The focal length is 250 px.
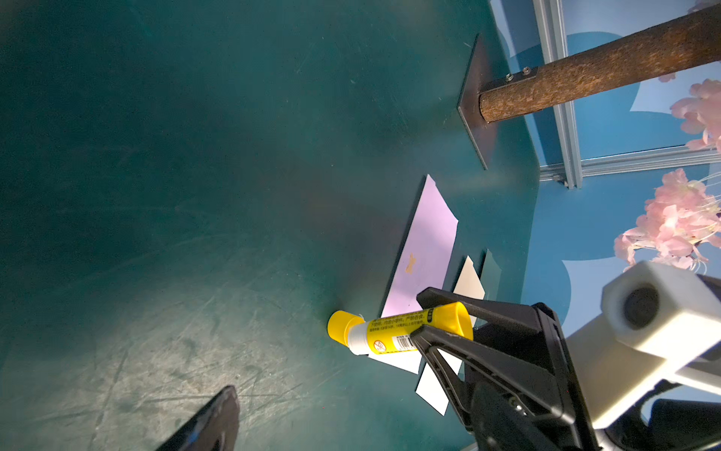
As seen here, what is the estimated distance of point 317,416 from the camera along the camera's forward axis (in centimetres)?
22.2

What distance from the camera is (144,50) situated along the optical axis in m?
0.13

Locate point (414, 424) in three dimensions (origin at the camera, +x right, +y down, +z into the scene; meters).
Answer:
(0.078, 0.231, 0.337)

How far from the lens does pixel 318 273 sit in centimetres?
21.4

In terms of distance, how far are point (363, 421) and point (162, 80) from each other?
309 mm

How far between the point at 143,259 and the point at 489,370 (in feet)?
0.66

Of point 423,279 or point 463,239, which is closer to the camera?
point 423,279

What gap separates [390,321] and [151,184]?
0.16 m

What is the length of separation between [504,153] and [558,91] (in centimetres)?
16.0

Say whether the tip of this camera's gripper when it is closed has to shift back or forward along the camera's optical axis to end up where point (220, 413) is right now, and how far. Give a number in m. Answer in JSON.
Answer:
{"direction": "back", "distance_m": 0.017}

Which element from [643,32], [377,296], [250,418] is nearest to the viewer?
[250,418]

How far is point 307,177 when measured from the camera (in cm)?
20.1

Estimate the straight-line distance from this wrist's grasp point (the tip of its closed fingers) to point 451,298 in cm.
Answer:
10.2

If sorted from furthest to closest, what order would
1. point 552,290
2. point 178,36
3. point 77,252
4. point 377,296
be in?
point 552,290
point 377,296
point 178,36
point 77,252

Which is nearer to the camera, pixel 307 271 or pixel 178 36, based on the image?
pixel 178 36

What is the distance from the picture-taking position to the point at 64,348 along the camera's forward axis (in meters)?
0.12

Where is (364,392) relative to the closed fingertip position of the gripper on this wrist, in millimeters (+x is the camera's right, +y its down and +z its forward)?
(9, 97, 168)

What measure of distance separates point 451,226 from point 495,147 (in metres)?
0.22

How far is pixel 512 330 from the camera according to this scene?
0.554ft

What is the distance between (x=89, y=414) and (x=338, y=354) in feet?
0.53

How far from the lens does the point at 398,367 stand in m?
0.30

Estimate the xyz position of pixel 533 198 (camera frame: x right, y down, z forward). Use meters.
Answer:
(0.499, -0.111, 0.708)

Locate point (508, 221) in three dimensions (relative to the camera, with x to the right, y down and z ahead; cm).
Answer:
(33.8, -3.9, 56.1)

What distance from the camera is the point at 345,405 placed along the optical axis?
0.803 ft

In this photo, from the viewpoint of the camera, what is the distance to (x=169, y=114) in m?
0.14

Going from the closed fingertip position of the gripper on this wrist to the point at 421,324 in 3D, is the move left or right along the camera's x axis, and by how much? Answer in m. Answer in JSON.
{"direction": "right", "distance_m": 0.041}

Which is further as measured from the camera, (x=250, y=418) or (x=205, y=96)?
(x=250, y=418)
